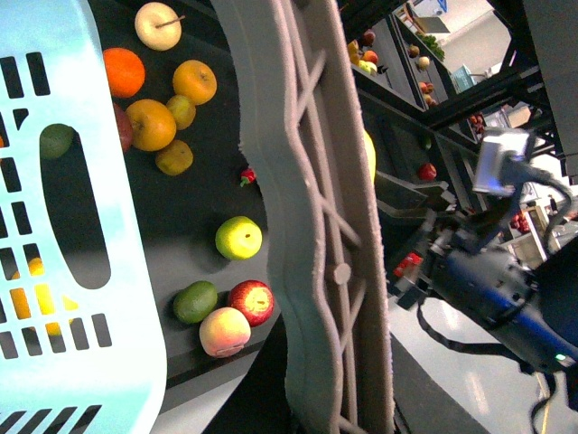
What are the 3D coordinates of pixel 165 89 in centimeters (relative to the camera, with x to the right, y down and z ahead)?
(-23.1, -24.6, 67.6)

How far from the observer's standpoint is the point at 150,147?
57.5cm

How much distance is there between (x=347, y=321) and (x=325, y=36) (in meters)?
0.053

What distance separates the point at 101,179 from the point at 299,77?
0.195 m

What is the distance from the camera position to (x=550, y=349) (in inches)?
9.33

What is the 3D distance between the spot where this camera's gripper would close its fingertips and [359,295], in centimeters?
3.4

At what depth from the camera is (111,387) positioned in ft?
0.769

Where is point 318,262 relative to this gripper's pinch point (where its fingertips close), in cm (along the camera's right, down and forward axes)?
(-0.4, -1.4, -3.9)

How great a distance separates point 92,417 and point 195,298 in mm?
324

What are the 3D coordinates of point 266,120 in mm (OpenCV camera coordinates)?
(-4, -18, 65)

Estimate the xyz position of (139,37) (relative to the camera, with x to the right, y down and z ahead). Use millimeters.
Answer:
(-274, -336, 656)

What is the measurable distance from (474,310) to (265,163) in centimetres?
24.1

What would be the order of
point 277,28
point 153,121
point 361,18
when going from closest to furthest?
point 277,28
point 153,121
point 361,18

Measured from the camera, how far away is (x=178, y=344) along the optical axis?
0.534 metres

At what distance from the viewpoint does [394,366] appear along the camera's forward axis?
68mm

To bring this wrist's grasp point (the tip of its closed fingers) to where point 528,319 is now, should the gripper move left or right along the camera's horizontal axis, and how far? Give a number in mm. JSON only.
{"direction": "right", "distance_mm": 152}

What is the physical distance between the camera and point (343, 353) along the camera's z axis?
6.7 cm

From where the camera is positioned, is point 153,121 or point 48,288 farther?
point 153,121

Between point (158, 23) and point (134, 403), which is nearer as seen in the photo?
point (134, 403)

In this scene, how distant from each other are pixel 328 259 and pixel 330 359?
0.057 ft

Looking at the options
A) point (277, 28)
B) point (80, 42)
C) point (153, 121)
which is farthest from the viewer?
point (153, 121)

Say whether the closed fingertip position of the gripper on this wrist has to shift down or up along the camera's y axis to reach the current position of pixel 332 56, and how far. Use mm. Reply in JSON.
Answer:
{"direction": "up", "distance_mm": 52}

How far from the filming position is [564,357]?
0.235 meters

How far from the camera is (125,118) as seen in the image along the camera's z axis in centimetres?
52.5

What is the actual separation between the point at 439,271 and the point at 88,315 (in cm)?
23.2

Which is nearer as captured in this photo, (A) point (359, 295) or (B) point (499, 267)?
(A) point (359, 295)

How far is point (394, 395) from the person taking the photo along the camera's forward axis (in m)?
0.066
